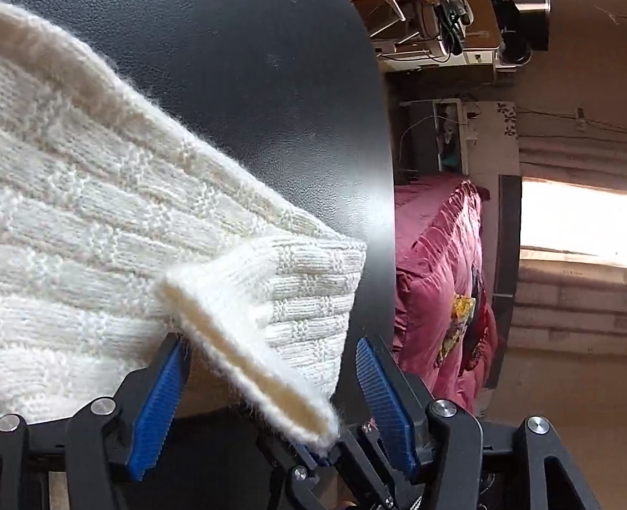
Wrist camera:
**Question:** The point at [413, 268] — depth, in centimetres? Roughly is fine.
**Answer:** Estimated at 78 cm.

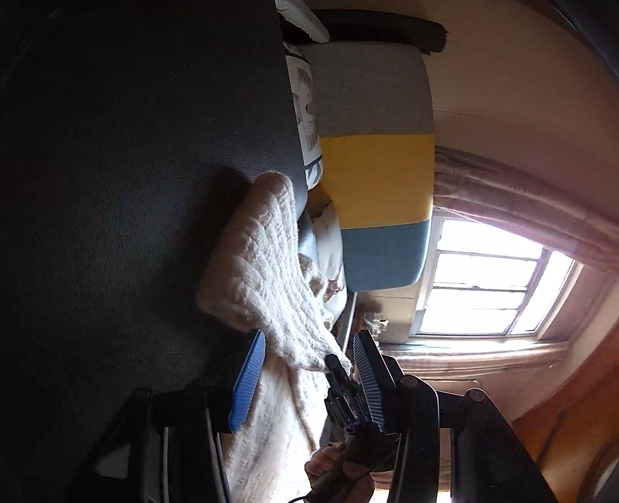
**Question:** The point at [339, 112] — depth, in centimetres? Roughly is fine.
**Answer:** Estimated at 67 cm.

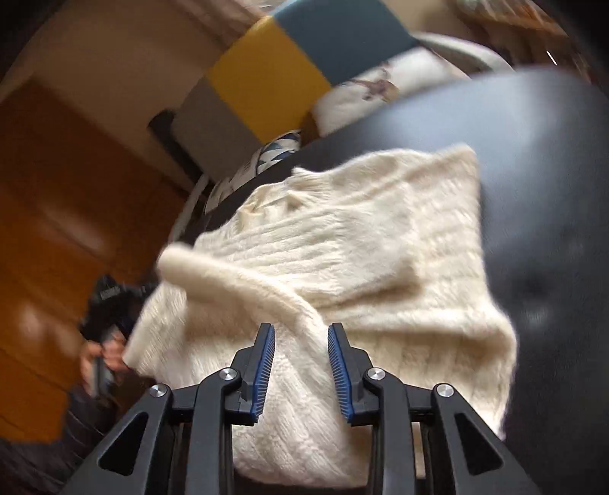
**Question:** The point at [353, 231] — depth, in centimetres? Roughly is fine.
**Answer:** Estimated at 20 cm.

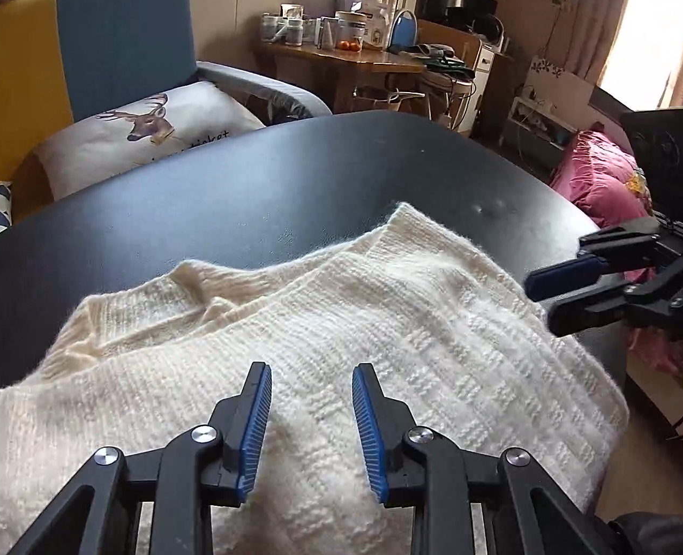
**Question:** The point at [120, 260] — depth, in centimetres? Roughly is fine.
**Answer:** Estimated at 23 cm.

